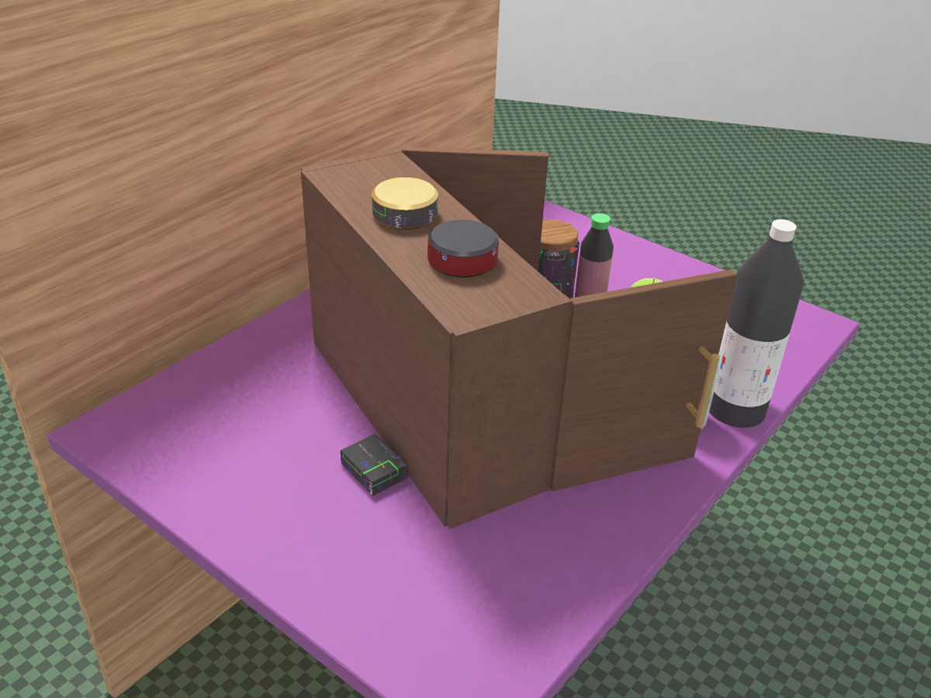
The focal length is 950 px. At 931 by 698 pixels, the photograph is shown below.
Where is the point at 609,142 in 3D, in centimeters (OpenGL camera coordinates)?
(56.5, 81.2, -373.7)

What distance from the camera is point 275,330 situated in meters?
1.542

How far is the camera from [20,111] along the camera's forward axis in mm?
1144

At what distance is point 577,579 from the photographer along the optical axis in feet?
3.776

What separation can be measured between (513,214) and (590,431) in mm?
401

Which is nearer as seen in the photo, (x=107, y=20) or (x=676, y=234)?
(x=107, y=20)

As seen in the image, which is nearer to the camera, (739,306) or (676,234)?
(739,306)

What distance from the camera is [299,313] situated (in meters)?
1.583

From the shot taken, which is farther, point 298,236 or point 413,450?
point 298,236

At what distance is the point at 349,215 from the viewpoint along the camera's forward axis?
1235mm

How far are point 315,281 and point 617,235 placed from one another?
26.37 inches

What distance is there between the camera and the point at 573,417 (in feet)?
3.923

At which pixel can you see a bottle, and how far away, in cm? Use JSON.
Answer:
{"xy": [757, 329], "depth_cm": 128.5}

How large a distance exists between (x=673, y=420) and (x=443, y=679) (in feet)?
1.521

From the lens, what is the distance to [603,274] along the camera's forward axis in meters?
1.571

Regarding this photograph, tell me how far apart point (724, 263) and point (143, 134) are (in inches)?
84.32

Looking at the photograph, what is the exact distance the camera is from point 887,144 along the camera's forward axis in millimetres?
3805

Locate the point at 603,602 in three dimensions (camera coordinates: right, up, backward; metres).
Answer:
(0.163, -0.300, -1.124)
